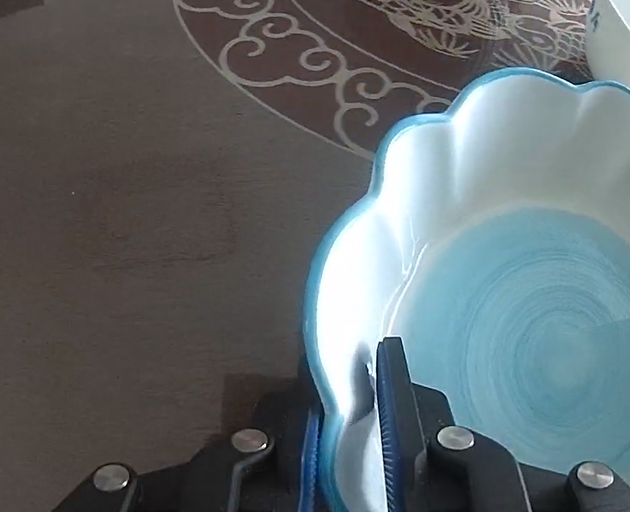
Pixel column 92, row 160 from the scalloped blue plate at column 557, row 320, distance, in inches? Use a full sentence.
The scalloped blue plate at column 557, row 320 lies at a distance from pixel column 92, row 160 of about 7.2 in.
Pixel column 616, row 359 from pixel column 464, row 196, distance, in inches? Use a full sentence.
Pixel column 464, row 196 lies at a distance from pixel column 616, row 359 of about 3.2 in.
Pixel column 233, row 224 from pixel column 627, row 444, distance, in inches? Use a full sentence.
Pixel column 627, row 444 lies at a distance from pixel column 233, row 224 of about 6.4 in.
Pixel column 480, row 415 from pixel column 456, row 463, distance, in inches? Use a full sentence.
Pixel column 456, row 463 lies at a distance from pixel column 480, row 415 of about 2.5 in.
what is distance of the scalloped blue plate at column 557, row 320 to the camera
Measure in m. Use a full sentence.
The scalloped blue plate at column 557, row 320 sits 0.135 m from the camera.
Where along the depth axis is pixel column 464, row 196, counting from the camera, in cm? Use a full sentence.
The estimated depth of pixel column 464, row 196 from the camera is 13.7 cm.
